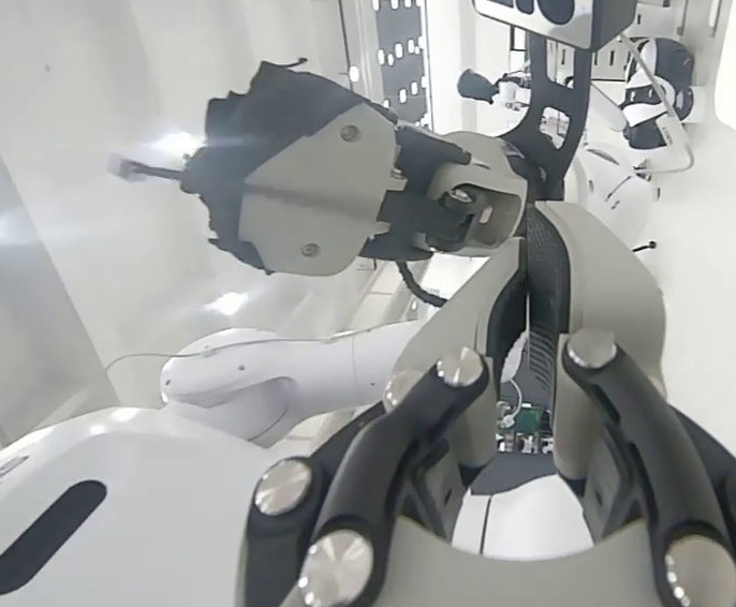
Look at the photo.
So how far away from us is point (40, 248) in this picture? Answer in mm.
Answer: 4840 millimeters.
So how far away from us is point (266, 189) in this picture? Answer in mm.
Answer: 160 millimeters.
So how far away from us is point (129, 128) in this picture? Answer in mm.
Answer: 5173 millimeters.
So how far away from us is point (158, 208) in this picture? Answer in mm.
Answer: 5505 millimeters.
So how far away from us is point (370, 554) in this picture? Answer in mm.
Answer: 68 millimeters.
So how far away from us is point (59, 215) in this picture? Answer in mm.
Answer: 4873 millimeters.
